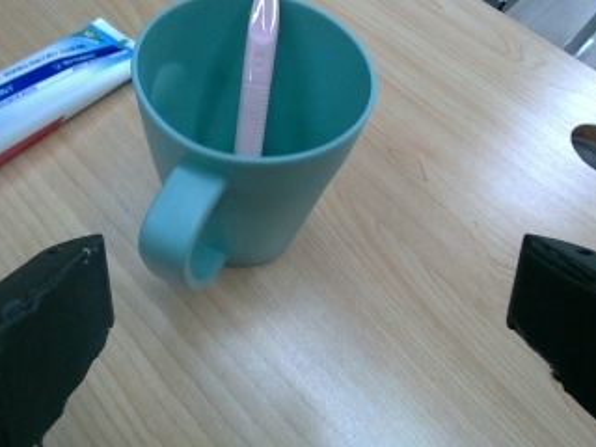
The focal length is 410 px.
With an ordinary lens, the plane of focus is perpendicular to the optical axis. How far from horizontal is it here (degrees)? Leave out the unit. 31
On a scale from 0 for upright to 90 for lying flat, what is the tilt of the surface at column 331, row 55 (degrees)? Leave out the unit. 7
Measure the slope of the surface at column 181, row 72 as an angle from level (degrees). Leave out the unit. 82
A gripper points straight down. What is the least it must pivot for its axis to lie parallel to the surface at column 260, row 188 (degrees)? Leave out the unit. 4
